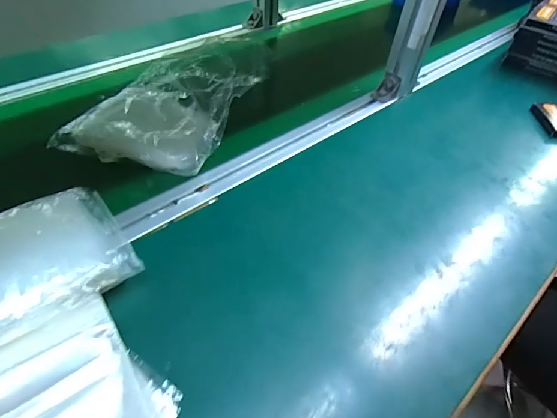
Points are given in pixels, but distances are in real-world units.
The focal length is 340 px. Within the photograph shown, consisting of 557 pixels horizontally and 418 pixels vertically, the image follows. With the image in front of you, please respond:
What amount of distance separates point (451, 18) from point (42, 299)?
113.2 centimetres

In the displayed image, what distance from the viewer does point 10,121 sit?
1.771ft

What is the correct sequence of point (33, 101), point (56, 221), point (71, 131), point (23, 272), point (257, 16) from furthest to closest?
1. point (257, 16)
2. point (33, 101)
3. point (71, 131)
4. point (56, 221)
5. point (23, 272)

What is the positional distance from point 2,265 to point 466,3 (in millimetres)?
1343

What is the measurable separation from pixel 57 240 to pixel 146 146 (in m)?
0.149

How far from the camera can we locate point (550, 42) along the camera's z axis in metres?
0.595

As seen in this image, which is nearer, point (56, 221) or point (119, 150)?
point (56, 221)

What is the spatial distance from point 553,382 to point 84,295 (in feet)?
2.659

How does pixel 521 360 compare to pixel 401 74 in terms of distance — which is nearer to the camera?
pixel 401 74

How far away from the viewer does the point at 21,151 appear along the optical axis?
56.4 cm

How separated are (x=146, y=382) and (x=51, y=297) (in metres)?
0.102

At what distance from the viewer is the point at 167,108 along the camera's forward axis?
18.35 inches

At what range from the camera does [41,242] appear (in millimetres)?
287

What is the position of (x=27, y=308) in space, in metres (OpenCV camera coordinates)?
(-0.192, 0.076, 0.262)

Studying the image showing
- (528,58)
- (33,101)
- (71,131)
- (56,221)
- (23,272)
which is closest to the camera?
(23,272)

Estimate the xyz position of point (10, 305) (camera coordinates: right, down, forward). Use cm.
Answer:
(-20.1, 7.3, 25.8)

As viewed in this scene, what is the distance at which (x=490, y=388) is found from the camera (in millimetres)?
974

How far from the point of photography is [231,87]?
19.15 inches

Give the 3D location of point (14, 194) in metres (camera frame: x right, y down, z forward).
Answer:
(-0.432, -0.023, 0.562)

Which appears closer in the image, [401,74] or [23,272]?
[23,272]

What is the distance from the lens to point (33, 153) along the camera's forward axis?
580 mm

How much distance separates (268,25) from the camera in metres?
0.750

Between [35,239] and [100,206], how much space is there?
7.0cm
